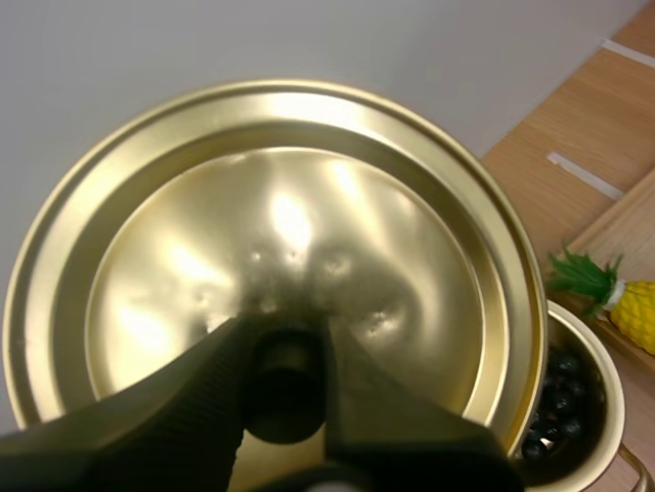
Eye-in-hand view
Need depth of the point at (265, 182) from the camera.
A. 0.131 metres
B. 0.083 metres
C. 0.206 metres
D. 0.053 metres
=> A. 0.131 metres
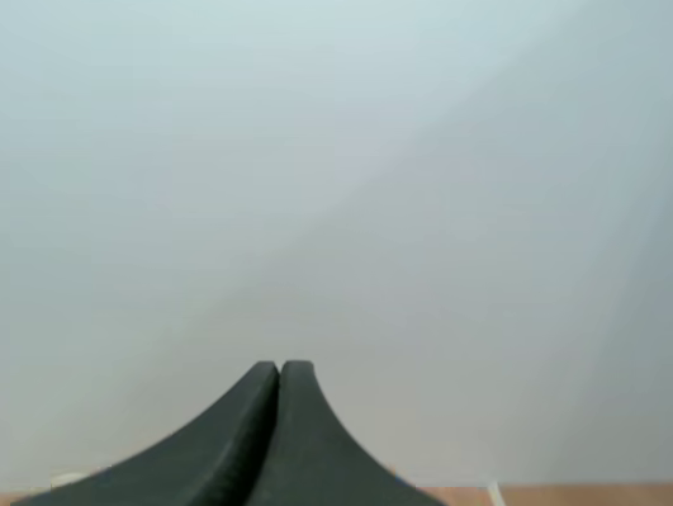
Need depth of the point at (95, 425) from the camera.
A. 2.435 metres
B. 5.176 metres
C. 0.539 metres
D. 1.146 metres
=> C. 0.539 metres
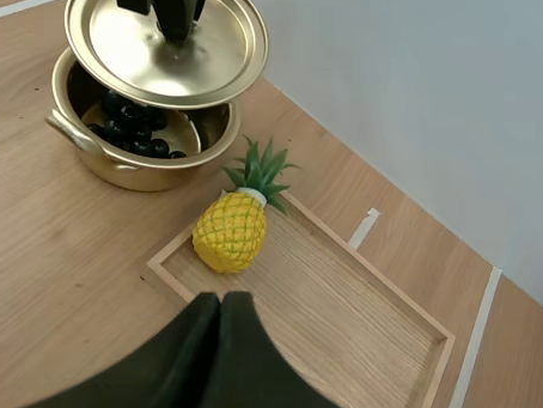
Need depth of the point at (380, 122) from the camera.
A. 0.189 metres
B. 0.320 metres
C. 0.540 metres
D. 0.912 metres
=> C. 0.540 metres
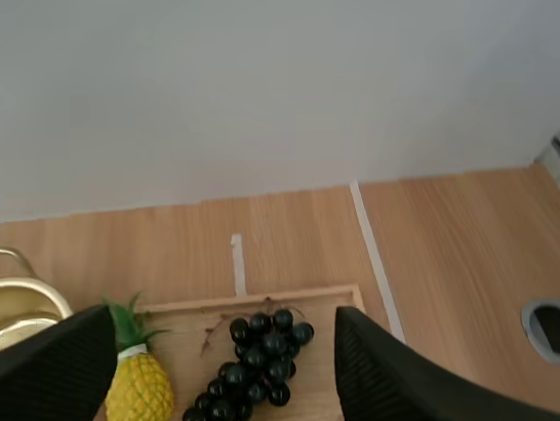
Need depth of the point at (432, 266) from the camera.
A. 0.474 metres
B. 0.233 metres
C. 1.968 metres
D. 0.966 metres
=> A. 0.474 metres
